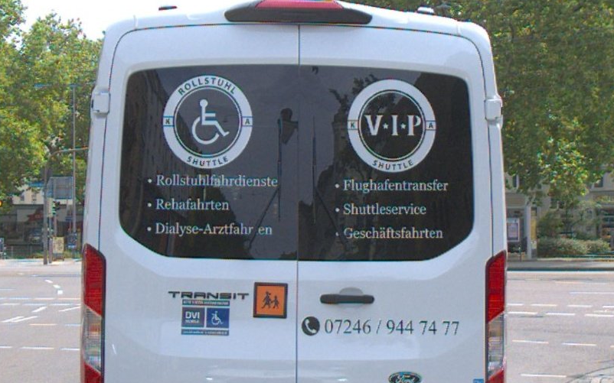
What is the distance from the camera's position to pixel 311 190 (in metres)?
5.34

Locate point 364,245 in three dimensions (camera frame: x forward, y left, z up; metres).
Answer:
(5.26, -0.25, -0.22)

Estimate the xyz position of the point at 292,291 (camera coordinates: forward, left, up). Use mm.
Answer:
(5248, 64, -407)

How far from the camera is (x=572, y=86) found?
54464 mm

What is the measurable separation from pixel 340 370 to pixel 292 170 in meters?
0.84

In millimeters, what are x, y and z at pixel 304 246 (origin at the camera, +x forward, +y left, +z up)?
(5233, 12, -223)

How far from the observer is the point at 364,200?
212 inches

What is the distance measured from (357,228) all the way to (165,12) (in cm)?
123

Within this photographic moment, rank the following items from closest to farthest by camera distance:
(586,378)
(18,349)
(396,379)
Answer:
1. (396,379)
2. (586,378)
3. (18,349)

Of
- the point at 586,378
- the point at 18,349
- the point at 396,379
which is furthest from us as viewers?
the point at 18,349

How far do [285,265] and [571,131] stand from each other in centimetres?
5749

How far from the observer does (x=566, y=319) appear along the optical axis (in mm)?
21029

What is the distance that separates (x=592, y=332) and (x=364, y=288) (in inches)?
578

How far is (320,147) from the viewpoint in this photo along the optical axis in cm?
532

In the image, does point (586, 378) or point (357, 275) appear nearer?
point (357, 275)

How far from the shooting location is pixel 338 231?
209 inches

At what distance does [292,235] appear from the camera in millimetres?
5284

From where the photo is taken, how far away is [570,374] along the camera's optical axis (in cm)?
1407

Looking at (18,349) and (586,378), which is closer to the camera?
(586,378)

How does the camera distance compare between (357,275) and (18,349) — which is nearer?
(357,275)

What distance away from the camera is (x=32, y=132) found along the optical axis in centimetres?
7605

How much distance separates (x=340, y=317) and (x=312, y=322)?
0.39 feet

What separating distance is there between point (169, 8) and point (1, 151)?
7198 cm
